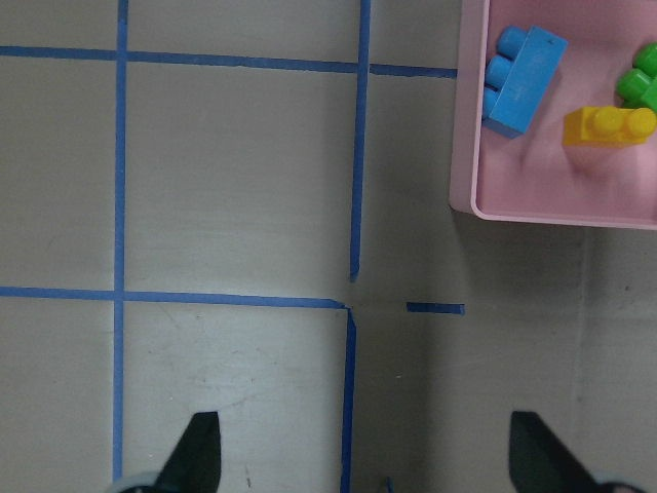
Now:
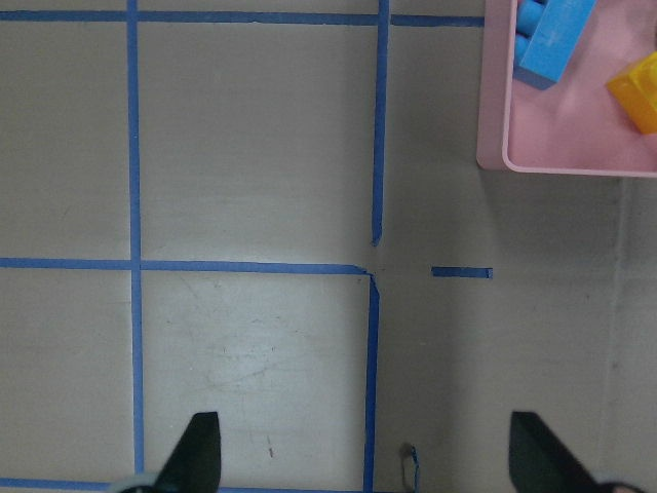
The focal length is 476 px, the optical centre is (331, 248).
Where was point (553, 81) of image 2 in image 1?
[520, 132]
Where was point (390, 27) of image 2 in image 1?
[369, 75]
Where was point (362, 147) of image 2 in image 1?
[342, 187]
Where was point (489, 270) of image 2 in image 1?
[461, 306]
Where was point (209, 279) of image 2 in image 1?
[191, 311]
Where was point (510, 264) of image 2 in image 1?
[481, 301]
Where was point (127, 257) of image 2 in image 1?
[111, 288]
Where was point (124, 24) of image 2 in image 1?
[114, 63]
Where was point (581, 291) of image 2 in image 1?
[547, 327]
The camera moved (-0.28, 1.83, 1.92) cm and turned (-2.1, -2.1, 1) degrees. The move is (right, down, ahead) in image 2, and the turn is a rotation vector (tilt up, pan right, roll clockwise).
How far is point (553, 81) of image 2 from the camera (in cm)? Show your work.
Same point in image 1: (520, 132)
Lens distortion: small
Without the rotation = (520, 132) rotated by (2.1, 2.1, -1) degrees = (540, 108)
Parallax in y = 108 − 81 = 27 px
Pixels from centre = 108 − 248 = -140 px
Depth = (focal length × move down − pixels from centre × move ahead) ÷ parallax = (476 × 1.83 − (-140) × 1.92) ÷ 27 = (871.08 − (-268.8)) ÷ 27 = 1139.88 ÷ 27 = 42.2 cm
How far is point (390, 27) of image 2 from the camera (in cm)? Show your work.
Same point in image 1: (369, 75)
Lens distortion: small
Without the rotation = (369, 75) rotated by (2.1, 2.1, -1) degrees = (384, 54)
Parallax in y = 54 − 27 = 27 px
Pixels from centre = 54 − 248 = -194 px
Depth = (focal length × move down − pixels from centre × move ahead) ÷ parallax = (476 × 1.83 − (-194) × 1.92) ÷ 27 = (871.08 − (-372.48)) ÷ 27 = 1243.56 ÷ 27 = 46.1 cm
